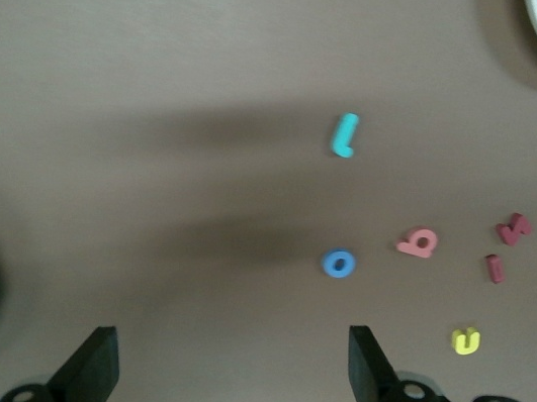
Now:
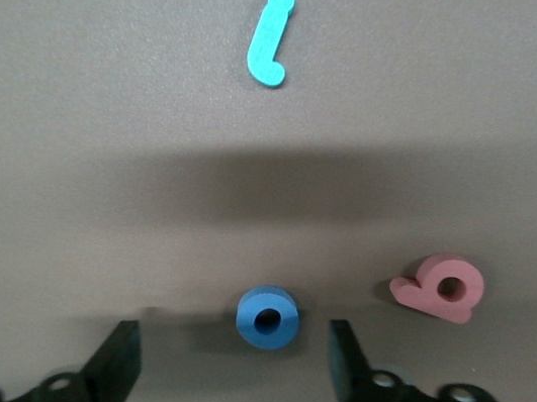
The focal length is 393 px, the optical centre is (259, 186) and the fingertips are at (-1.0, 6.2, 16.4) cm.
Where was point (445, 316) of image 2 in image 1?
[419, 255]
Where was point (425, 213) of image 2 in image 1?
[405, 207]
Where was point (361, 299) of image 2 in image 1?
[380, 250]
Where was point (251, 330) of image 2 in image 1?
[331, 269]
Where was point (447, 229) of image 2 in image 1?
[419, 214]
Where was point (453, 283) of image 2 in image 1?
[423, 240]
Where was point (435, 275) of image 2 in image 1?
[415, 237]
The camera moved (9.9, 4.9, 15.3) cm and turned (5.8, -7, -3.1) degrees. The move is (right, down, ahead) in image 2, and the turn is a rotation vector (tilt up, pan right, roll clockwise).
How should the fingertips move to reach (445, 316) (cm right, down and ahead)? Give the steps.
Same point in image 1: (419, 255)
Lens distortion: small
With the camera's turn undone = (419, 255) rotated by (-5.8, 7, 3.1) degrees = (478, 313)
Shift in x = 478 - 445 = 33 px
Pixels from centre = 478 - 259 = 219 px
Depth = (focal length * move right - pixels from centre * move ahead) / shift = (393 * 9.9 - 219 * 15.3) / 33 = (3890.7 - 3350.7) / 33 = 540 / 33 = 16.4 cm
Right of the camera ~ 7.9 cm
Down from the camera ~ 5.5 cm
Offset = (right, down, depth) - fingertips = (7.9, 5.5, 16.4) - (-1.0, 6.2, 16.4) = (8.9, -0.7, 0.0) cm
Between the fingers? no
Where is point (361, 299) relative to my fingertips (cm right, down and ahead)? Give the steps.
Same point in image 1: (380, 250)
Lens distortion: small
With the camera's turn undone = (380, 250) rotated by (-5.8, 7, 3.1) degrees = (433, 304)
Shift in x = 433 - 361 = 72 px
Pixels from centre = 433 - 259 = 174 px
Depth = (focal length * move right - pixels from centre * move ahead) / shift = (393 * 9.9 - 174 * 15.3) / 72 = (3890.7 - 2662.2) / 72 = 1228.5 / 72 = 17.1 cm
Right of the camera = (x - centre x) * depth / focal length = (361 - 259) * 17.1 / 393 = 4.4 cm
Down from the camera = (y - centre y) * depth / focal length = (299 - 186) * 17.1 / 393 = 4.9 cm
Offset = (right, down, depth) - fingertips = (4.4, 4.9, 17.1) - (-1.0, 6.2, 16.4) = (5.4, -1.3, 0.7) cm
Between the fingers? no
